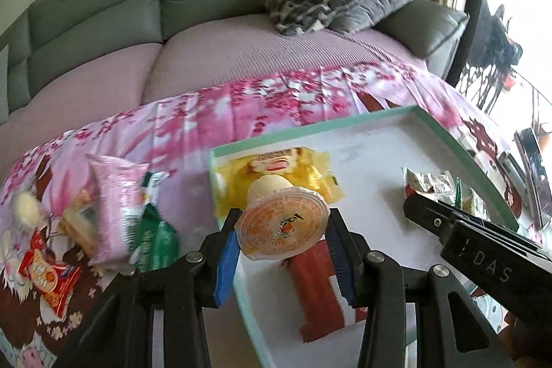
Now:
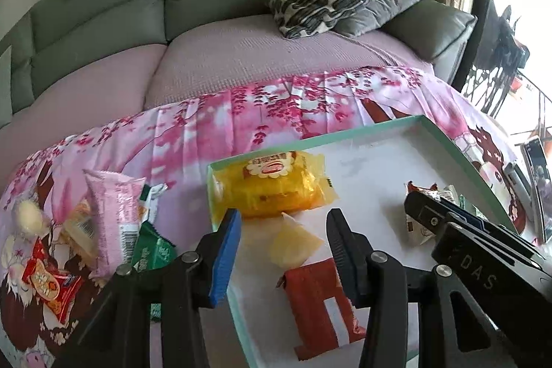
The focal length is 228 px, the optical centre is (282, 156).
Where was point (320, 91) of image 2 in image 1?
[316, 84]
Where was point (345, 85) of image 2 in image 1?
[341, 79]
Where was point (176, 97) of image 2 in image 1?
[175, 91]
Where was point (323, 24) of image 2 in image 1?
[318, 22]
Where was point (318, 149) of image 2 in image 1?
[316, 136]
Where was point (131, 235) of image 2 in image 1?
[133, 219]
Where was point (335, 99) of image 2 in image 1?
[331, 92]
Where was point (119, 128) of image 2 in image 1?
[119, 121]
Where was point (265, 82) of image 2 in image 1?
[262, 76]
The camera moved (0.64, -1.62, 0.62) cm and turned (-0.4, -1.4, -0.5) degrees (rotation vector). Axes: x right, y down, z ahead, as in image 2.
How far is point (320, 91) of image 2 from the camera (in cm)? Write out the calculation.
In image 1: (316, 84)
Lens distortion: small
Without the rotation = (316, 84) rotated by (0.4, 1.4, 0.5) degrees = (322, 82)
Disparity in y = 82 - 91 = -9 px, too small to triangulate
Estimated depth ≈ 36.2 cm
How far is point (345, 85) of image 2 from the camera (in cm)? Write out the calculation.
In image 1: (341, 79)
Lens distortion: small
Without the rotation = (341, 79) rotated by (0.4, 1.4, 0.5) degrees = (348, 77)
Disparity in y = 77 - 85 = -8 px, too small to triangulate
Estimated depth ≈ 37.6 cm
